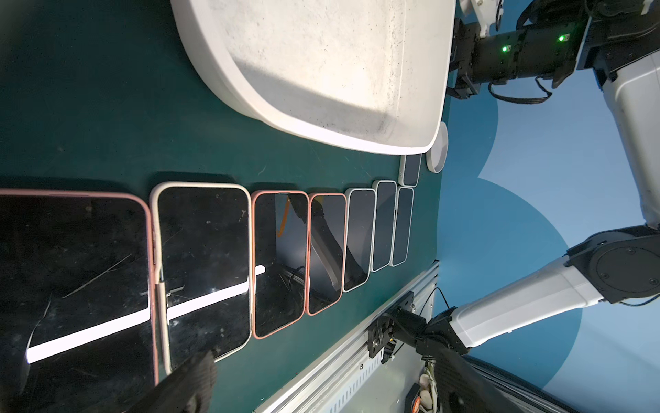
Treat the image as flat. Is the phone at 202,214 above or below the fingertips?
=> above
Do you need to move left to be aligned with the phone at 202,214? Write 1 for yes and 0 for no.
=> 1
